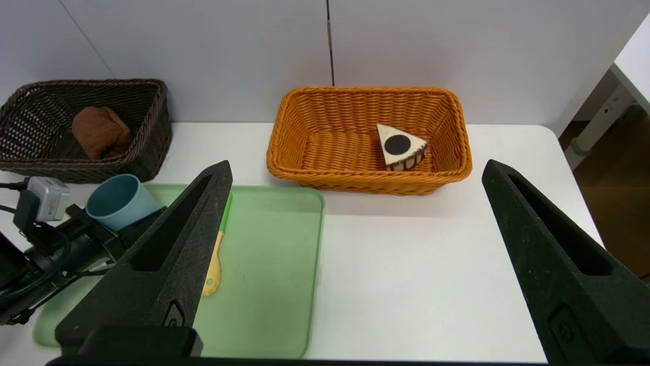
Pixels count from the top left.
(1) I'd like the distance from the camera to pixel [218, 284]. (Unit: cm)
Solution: 46.7 cm
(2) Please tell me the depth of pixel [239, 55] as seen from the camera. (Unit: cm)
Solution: 54.5 cm
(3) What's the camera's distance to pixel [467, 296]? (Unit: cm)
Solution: 43.7 cm
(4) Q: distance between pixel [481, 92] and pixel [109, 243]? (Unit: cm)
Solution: 60.7 cm
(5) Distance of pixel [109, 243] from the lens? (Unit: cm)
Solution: 41.5 cm
